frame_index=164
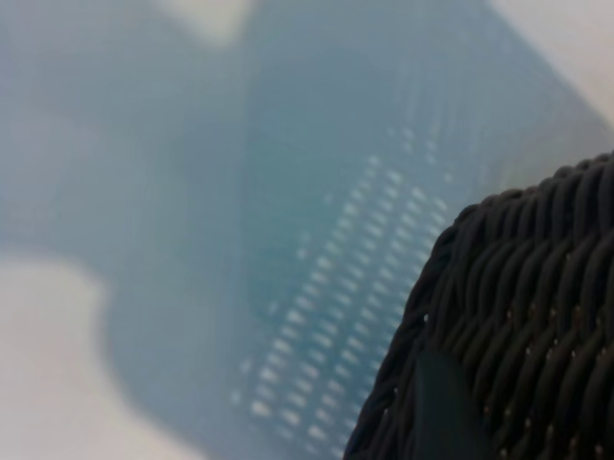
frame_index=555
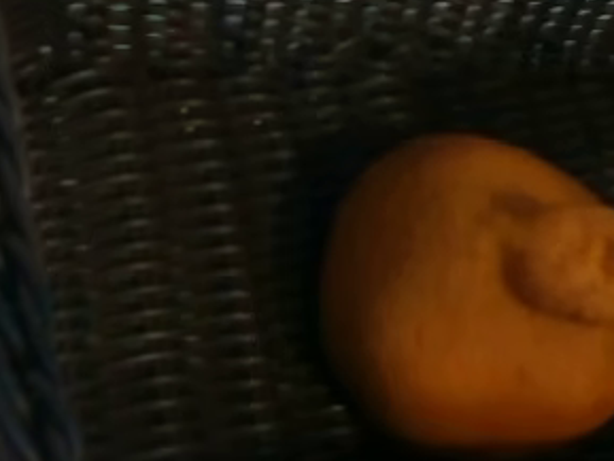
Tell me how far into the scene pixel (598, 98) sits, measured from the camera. 0.237 m
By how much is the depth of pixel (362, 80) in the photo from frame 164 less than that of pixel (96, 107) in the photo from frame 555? 0.068 m
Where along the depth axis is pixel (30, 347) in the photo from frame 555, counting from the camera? 0.130 m
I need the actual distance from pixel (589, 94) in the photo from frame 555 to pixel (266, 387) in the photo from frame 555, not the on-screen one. 0.098 m
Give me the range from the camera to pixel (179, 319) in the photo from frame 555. 0.197 m
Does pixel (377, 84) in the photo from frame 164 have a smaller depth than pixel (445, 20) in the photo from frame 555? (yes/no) yes
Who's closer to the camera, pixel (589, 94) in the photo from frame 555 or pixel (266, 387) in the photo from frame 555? pixel (266, 387) in the photo from frame 555
